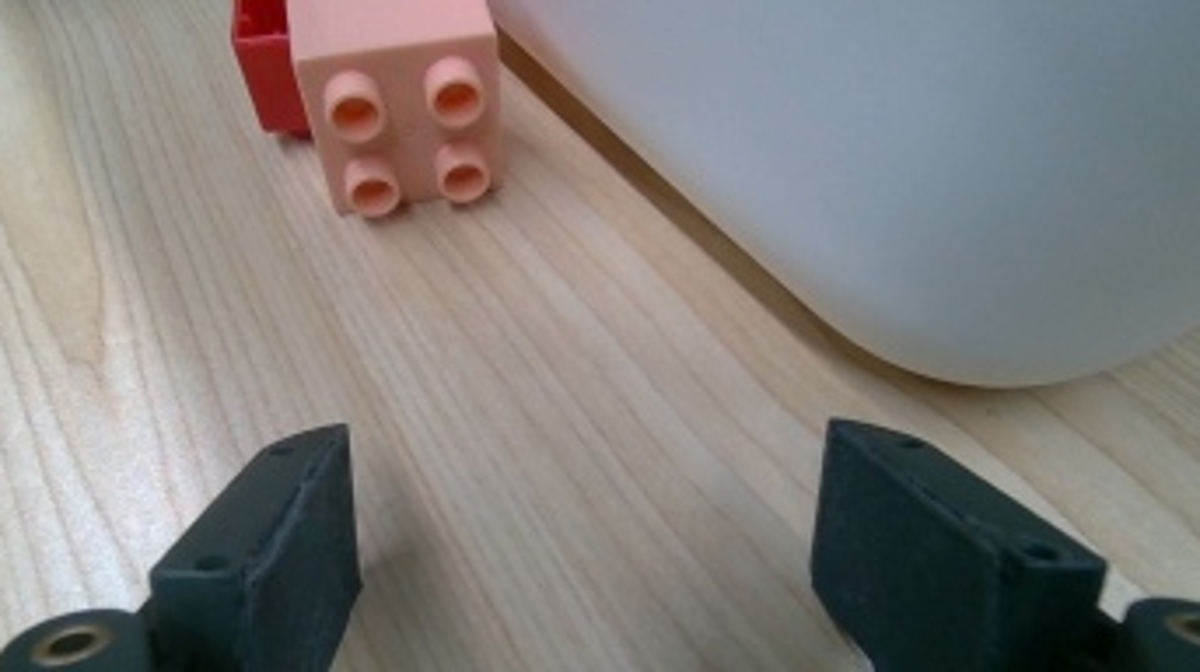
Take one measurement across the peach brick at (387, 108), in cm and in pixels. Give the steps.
True size ≈ 3.1 cm
Opposite edges: (306, 111), (498, 104)
Size in pixels = √((498 - 306)² + (111 - 104)²) = 192 px
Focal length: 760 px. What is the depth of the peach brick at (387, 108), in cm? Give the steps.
Distance = focal length × true size / size in pixels = 760 × 3.1 / 192 = 12.3 cm
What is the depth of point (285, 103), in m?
0.142
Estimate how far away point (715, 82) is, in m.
0.108
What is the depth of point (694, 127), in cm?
11.6
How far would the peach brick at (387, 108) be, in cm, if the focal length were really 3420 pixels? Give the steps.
Distance = focal length × true size / size in pixels = 3420 × 3.1 / 192 = 55.2 cm
